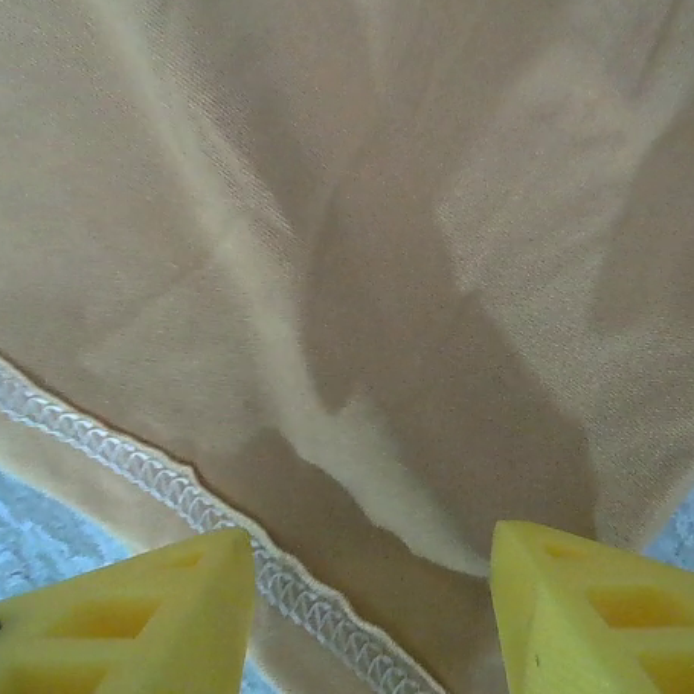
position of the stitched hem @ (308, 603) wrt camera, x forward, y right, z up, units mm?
(117, -11, -54)
